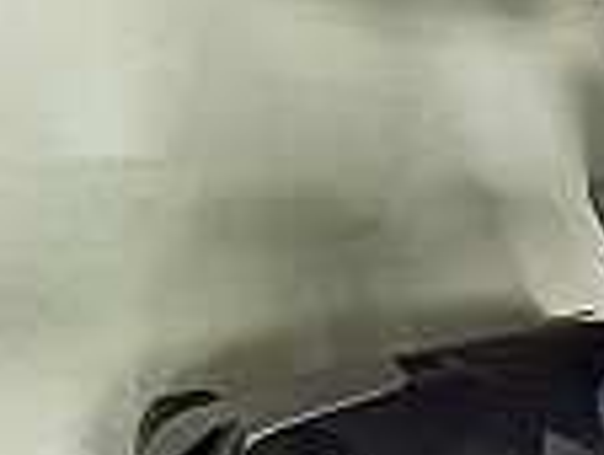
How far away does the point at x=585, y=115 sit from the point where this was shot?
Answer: That's 110.4 centimetres.
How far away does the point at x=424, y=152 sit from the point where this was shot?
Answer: That's 83.8 centimetres.
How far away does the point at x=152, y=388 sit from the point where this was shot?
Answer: That's 53.5 centimetres.
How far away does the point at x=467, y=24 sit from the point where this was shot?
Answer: That's 102.7 centimetres.
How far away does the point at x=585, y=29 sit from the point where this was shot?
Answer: That's 125.0 centimetres.
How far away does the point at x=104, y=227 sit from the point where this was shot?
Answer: That's 57.6 centimetres.
